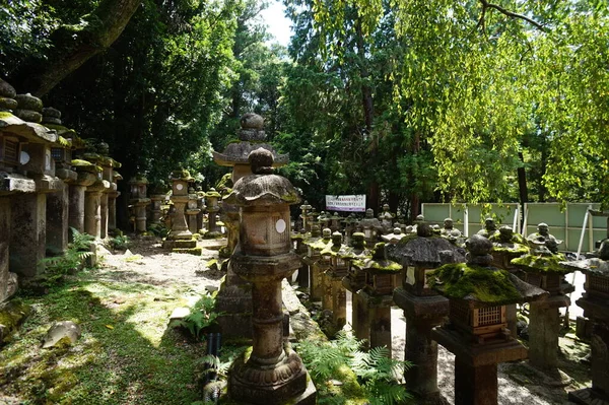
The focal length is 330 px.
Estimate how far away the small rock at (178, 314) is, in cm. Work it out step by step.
Edge pixels: (170, 314), (190, 313)
Actual size ≈ 25.1 cm
Apparent size = √((190 − 170)² + (314 − 313)²) = 20 px
Distance from the camera = focal length × actual size / apparent size = 330 × 25.1 / 20 = 414.1 cm
